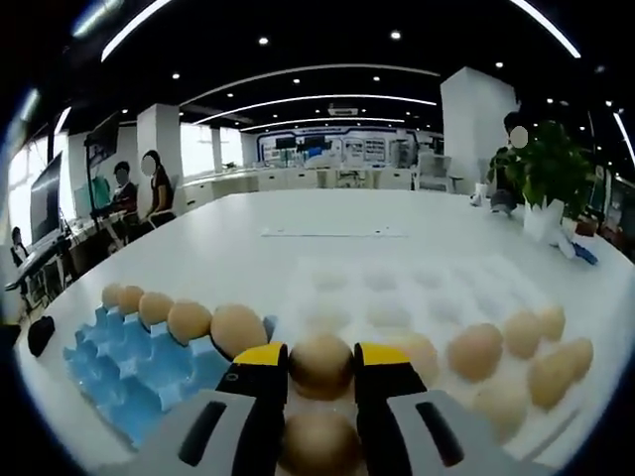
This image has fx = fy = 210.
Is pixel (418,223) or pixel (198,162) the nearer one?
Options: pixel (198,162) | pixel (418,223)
pixel (418,223)

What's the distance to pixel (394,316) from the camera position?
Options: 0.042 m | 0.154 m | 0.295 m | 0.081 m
0.154 m

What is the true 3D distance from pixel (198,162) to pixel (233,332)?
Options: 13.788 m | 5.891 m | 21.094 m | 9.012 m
5.891 m

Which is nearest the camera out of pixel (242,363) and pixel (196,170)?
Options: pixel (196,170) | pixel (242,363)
pixel (242,363)

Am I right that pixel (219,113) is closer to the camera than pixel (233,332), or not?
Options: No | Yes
No

